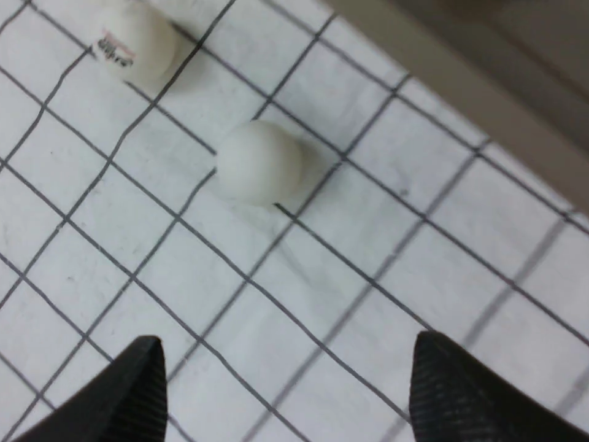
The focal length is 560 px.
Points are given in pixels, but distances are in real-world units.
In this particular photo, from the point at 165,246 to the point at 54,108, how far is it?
98mm

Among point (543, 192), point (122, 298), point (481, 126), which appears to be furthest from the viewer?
point (122, 298)

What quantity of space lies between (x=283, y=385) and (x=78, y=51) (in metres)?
0.210

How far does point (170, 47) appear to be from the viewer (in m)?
0.278

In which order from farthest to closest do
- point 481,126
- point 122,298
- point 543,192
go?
point 122,298
point 543,192
point 481,126

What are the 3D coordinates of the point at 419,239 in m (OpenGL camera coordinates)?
(0.060, -0.009, -0.272)

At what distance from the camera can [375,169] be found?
0.278 meters

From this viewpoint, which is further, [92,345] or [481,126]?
[92,345]

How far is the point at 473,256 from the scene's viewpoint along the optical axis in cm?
26.8

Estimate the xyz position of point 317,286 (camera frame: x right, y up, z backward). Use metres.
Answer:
(0.011, -0.033, -0.277)

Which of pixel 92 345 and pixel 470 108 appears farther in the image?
pixel 92 345

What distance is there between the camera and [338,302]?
27.4cm

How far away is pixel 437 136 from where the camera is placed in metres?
0.275

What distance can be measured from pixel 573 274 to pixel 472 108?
0.394 ft

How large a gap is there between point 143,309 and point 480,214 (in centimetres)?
17.9

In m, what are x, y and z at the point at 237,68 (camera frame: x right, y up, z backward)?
(-0.030, 0.080, -0.292)

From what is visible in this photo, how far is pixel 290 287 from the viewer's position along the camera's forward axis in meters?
0.279

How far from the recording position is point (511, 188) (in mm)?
269

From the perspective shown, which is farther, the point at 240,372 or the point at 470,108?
the point at 240,372

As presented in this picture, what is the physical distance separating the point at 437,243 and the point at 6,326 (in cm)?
23.5

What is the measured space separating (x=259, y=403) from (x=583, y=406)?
0.489ft

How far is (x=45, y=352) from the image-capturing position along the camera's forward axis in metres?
0.298

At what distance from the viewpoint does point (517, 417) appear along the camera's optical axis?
0.083m
